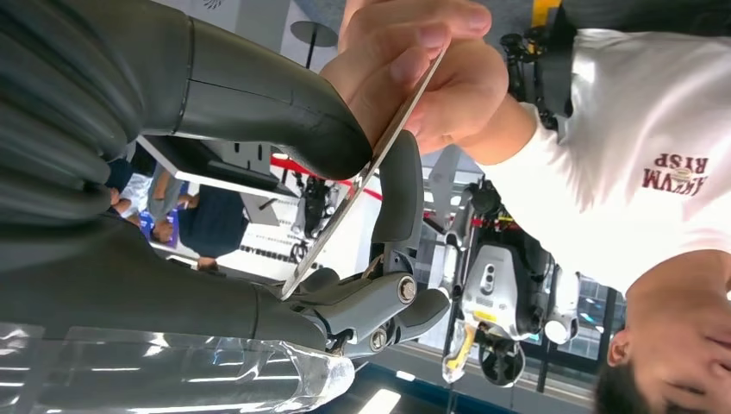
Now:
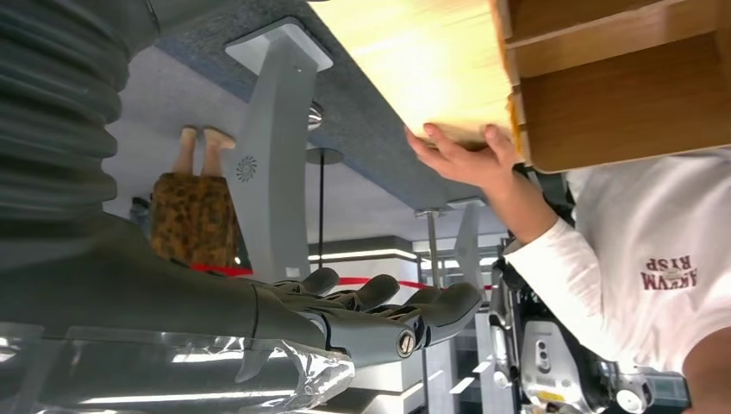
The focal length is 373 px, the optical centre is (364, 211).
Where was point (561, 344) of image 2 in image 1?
[509, 270]
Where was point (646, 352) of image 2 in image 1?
[612, 259]
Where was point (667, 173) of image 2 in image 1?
[710, 62]
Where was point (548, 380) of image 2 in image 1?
[487, 302]
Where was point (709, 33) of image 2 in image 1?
out of view
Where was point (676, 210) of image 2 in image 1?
[707, 105]
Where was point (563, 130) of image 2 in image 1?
out of view
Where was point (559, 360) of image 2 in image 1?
[502, 284]
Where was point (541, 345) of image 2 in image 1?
[490, 269]
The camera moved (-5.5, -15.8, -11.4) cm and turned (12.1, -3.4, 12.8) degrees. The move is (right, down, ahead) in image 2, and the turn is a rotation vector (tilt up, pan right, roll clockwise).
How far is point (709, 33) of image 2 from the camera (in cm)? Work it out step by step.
In image 1: out of view, so can't triangulate
Depth by eye ≈ 19.3 cm
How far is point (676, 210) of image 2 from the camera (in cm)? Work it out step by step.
In image 1: (707, 105)
Lens distortion: small
With the camera's turn undone = (707, 105) rotated by (-12.1, 3.4, -12.8) degrees = (704, 108)
Shift in y = 108 − 210 = -102 px
Pixels from centre = 108 − 211 = -103 px
Depth = (focal length × move down − pixels from centre × move ahead) / shift = (373 × (-15.8) − (-103) × (-11.4)) / (-102) = (-5893.4 − 1174.2) / (-102) = -7067.6 / (-102) = 69.3 cm
